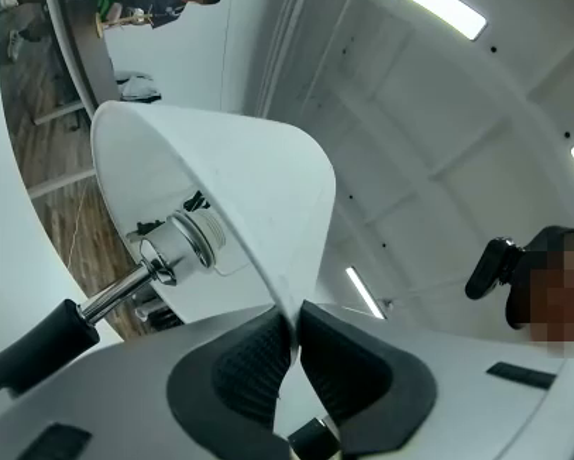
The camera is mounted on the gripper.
Tell me the distance from the camera to the point at [237, 28]. Measure in m. Answer: 2.18
How do the point at [488, 179] and the point at [433, 258] compare, which is closer to the camera? Answer: point at [488, 179]
How long would a straight line from the point at [488, 179] to the point at [237, 28] be? Measure in m. Answer: 3.86
What distance separates the point at [433, 258] from the point at [432, 240]? Measure in m. Answer: 0.31
Distance of the point at [432, 240] from the lens? Measure in m. Answer: 2.88
